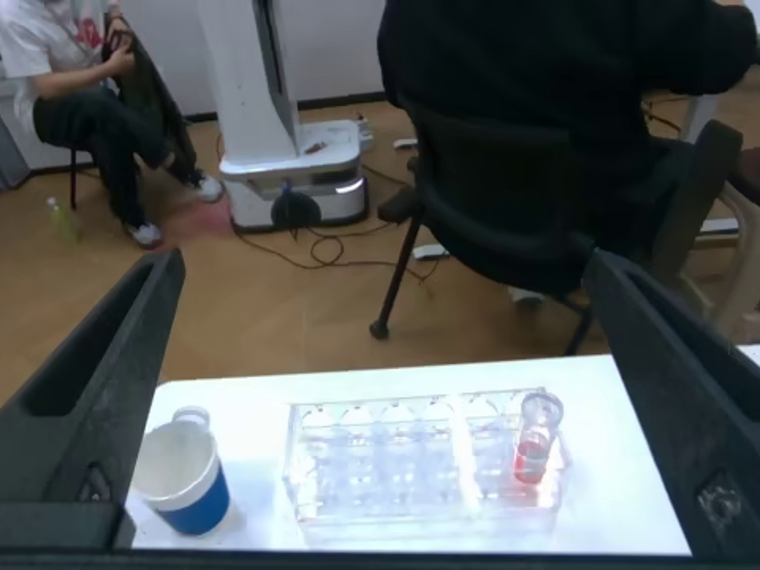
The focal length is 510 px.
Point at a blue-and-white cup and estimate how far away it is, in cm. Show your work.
Location: (187, 499)
Edge pixels: (163, 424), (193, 534)
Size in pixels = √((193 - 163)² + (534 - 424)²) = 114 px
Real size ≈ 10.1 cm
Depth = focal length × real size / size in pixels = 510 × 10.1 / 114 = 45.2 cm
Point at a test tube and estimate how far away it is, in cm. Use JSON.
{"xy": [540, 406], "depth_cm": 39.1}
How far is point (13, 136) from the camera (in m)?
2.77
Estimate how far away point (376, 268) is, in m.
1.88
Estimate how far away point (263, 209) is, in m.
2.08
